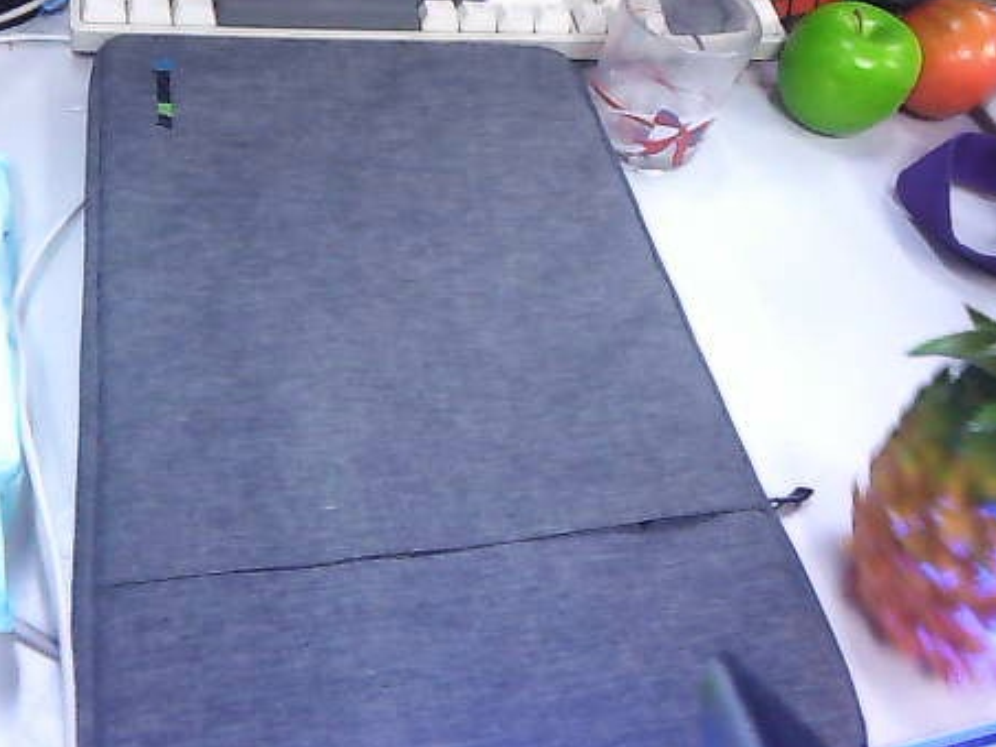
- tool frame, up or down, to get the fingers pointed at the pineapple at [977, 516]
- down
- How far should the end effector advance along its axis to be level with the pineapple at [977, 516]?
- 20.3 cm
